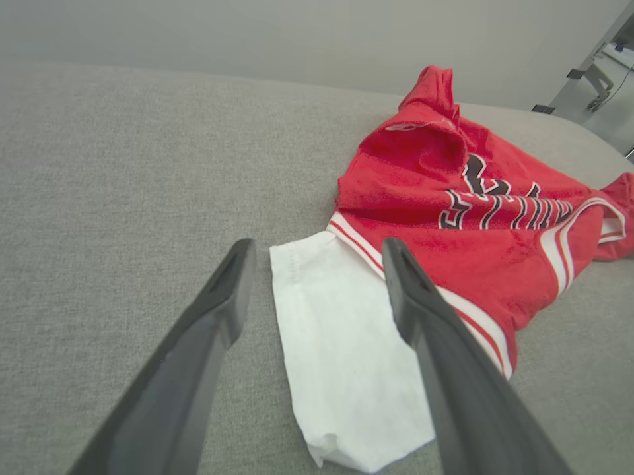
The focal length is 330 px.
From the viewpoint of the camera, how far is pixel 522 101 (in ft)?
2.422

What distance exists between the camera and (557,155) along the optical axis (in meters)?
0.422

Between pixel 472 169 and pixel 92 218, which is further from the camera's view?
pixel 472 169

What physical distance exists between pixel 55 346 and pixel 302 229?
0.154m

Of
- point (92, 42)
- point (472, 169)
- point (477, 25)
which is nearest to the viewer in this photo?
point (472, 169)

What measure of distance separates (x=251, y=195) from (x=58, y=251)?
12.4 cm

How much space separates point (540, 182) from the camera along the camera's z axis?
324 mm

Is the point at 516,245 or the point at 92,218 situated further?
the point at 516,245

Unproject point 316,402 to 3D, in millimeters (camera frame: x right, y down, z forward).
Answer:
(-1, 84, 167)

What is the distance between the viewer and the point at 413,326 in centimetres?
8.0

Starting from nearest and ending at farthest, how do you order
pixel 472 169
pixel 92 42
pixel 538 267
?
pixel 538 267, pixel 472 169, pixel 92 42

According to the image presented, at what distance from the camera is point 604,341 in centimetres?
24.3

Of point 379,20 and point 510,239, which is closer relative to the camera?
point 510,239

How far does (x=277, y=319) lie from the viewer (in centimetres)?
18.8

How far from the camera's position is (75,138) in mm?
235

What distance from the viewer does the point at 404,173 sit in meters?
0.274

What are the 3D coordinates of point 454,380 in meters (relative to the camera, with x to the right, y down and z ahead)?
(0.026, 0.028, 0.064)

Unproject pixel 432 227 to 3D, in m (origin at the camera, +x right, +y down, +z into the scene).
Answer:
(0.089, -0.008, 0.252)

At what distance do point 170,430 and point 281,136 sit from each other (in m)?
0.268

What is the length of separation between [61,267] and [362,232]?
185 mm

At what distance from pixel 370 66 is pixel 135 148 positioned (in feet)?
1.687

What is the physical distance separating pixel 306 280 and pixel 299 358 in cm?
4.7

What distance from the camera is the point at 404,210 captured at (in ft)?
0.784
